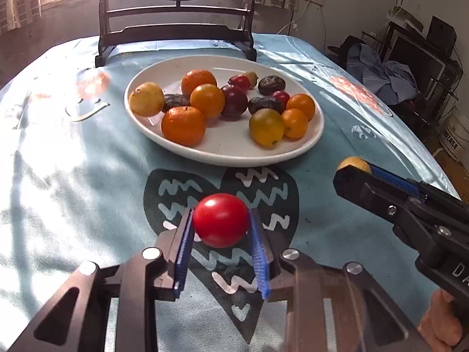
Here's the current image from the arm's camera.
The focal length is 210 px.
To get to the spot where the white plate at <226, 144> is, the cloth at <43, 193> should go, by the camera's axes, 185 mm right, 50 mm up and 72 mm forward.
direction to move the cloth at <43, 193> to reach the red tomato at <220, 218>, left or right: right
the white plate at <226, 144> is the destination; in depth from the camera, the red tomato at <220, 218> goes farther
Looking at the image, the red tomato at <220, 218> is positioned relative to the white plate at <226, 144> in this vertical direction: down.
